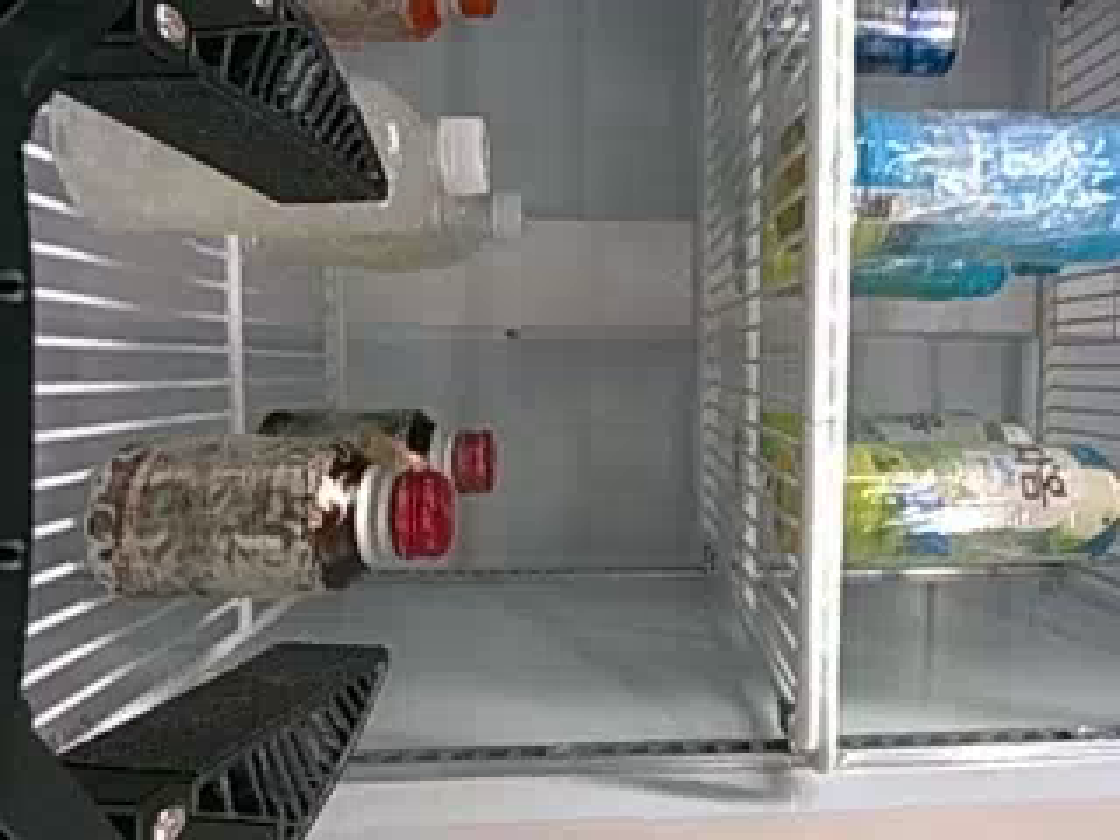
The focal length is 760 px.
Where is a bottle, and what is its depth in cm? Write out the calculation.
Location: (229, 516)
Edge pixels: (269, 439), (269, 596)
Span in pixels = 596 − 439 = 157 px
Physical span ≈ 6.3 cm
Distance = focal length × physical span / span in pixels = 760 × 6.3 / 157 = 30.5 cm
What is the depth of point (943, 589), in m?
0.565
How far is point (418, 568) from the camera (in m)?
0.587
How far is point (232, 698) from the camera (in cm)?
13.1
